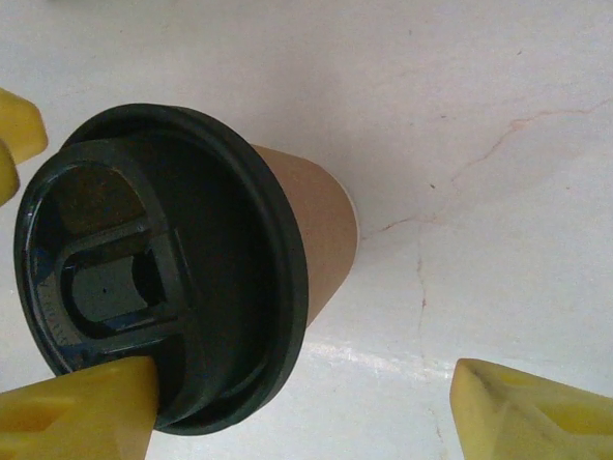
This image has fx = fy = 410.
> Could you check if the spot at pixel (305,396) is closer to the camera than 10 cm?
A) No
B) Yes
A
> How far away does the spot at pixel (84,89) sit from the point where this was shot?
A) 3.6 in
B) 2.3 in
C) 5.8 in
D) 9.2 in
D
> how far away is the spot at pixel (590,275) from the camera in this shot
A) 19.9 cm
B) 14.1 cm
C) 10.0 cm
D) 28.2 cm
B
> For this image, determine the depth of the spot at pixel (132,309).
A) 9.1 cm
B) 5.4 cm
A
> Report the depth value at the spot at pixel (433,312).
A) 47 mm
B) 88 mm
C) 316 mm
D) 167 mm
D
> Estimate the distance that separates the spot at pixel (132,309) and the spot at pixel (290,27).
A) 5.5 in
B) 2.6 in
A
